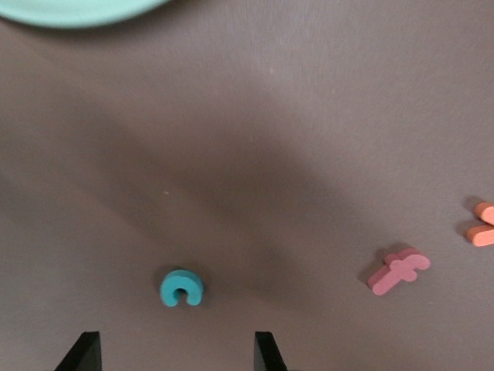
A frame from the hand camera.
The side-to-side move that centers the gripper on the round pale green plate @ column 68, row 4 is 4.6cm left.
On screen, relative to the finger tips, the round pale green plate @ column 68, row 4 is higher.
